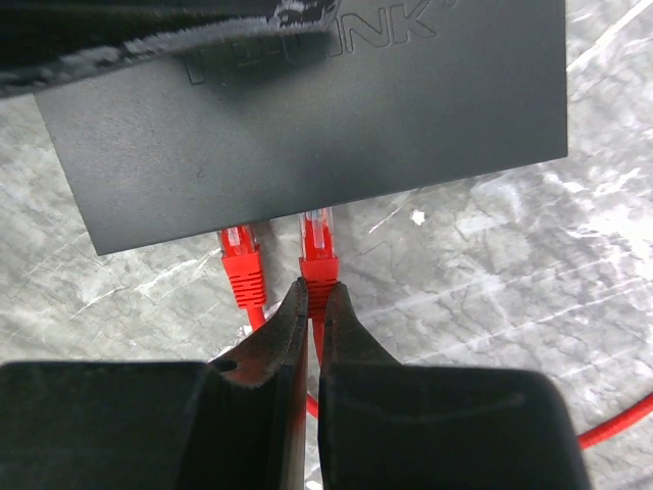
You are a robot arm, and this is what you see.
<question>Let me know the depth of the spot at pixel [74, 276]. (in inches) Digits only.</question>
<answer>6.1</answer>
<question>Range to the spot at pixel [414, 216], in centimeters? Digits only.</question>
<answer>16.1</answer>
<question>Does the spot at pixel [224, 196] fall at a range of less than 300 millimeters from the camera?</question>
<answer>Yes.</answer>
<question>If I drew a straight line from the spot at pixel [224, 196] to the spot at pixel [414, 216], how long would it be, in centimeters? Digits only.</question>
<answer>7.6</answer>
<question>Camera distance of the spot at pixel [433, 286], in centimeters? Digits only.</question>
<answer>17.1</answer>
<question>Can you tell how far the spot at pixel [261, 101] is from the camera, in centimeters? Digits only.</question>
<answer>11.8</answer>
